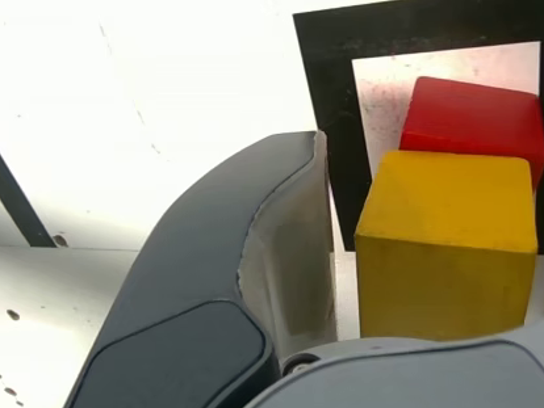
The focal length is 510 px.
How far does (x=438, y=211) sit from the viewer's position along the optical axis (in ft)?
0.401

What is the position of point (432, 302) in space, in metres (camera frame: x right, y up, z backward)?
(0.039, -0.024, -0.121)

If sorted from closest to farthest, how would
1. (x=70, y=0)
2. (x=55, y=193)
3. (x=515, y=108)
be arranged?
1. (x=515, y=108)
2. (x=70, y=0)
3. (x=55, y=193)

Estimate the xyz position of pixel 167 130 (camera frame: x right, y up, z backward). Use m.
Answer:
(-0.044, 0.032, -0.224)

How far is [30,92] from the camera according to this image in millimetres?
238

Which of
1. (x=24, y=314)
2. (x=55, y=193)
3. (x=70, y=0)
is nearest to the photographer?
(x=70, y=0)

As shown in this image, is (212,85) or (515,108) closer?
(515,108)

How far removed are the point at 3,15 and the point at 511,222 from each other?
211 mm

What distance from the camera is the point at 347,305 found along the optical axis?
0.253 meters

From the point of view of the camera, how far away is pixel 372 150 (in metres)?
0.195

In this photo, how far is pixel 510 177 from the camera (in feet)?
0.418

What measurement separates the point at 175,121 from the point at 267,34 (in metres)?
0.060

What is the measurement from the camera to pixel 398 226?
0.395ft

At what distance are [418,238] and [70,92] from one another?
0.176 m

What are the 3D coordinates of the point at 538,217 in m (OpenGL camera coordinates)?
(0.102, -0.005, -0.187)

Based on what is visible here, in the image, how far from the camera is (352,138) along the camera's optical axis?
19.5 centimetres

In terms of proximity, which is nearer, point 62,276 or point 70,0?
point 70,0

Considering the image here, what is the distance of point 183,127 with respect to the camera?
0.220 meters

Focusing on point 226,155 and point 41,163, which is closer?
point 226,155

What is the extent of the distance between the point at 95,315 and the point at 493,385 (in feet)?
1.022

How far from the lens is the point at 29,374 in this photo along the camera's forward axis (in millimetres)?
414

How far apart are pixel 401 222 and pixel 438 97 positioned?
0.191 feet

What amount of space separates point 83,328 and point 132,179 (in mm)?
146
